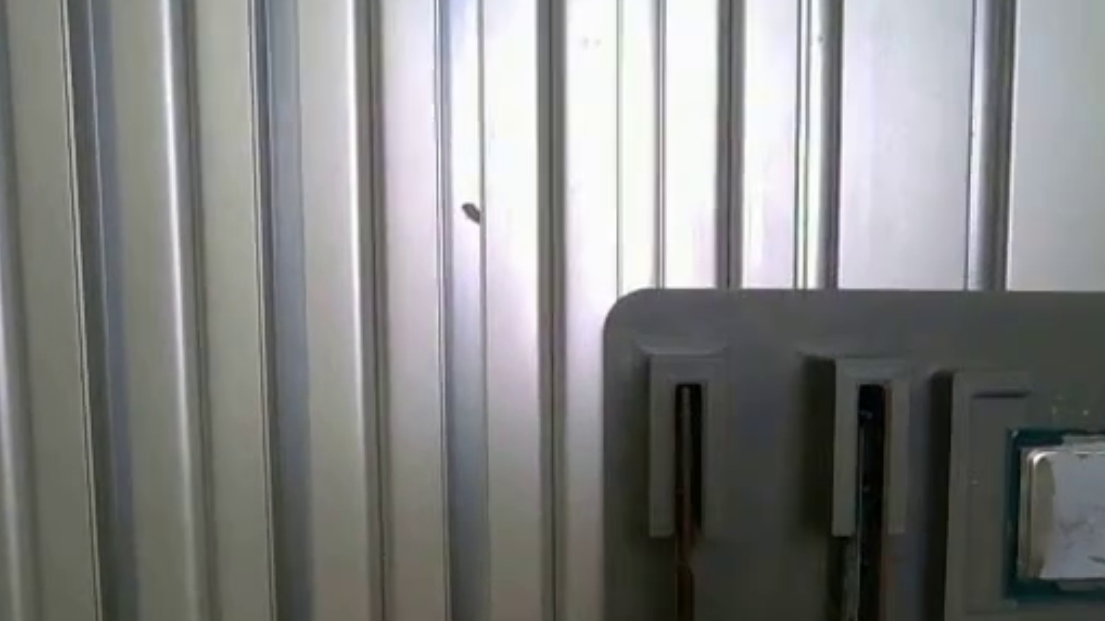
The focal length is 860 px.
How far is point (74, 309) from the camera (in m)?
0.188
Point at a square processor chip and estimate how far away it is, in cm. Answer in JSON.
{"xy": [1086, 524], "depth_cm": 18.1}
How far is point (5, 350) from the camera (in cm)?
18.9
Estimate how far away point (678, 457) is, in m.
0.169
